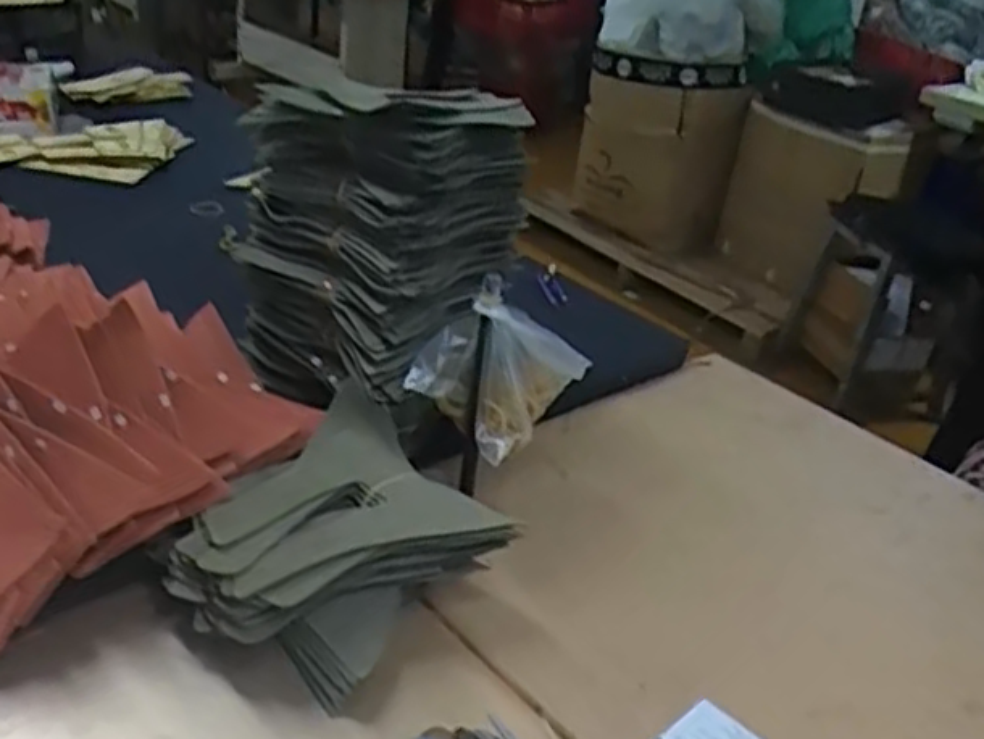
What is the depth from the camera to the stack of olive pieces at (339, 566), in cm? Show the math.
Edges: (194, 626), (396, 430)
Actual size across the view ≈ 19.3 cm
Size in pixels = √((396 − 194)² + (626 − 430)²) = 281 px
Focal length ≈ 970 px
Depth = focal length × actual size / size in pixels = 970 × 19.3 / 281 = 66.6 cm
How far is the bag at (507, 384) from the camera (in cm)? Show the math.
Edges: (576, 349), (480, 456)
Actual size across the view ≈ 10.8 cm
Size in pixels = √((576 − 480)² + (456 − 349)²) = 144 px
Depth = focal length × actual size / size in pixels = 970 × 10.8 / 144 = 72.8 cm
